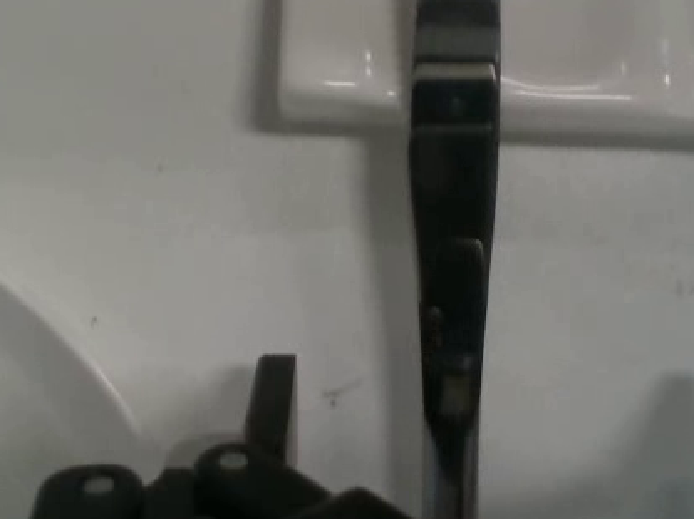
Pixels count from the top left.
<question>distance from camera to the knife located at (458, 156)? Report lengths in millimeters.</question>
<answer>184 mm</answer>
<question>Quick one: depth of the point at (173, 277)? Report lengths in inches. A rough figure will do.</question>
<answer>8 in</answer>
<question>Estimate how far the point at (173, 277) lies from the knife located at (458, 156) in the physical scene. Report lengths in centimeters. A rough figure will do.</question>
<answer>6 cm</answer>
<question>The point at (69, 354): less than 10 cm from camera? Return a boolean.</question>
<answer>False</answer>
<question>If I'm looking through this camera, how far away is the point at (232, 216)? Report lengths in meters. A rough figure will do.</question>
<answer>0.20 m</answer>
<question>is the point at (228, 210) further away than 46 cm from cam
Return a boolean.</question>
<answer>False</answer>
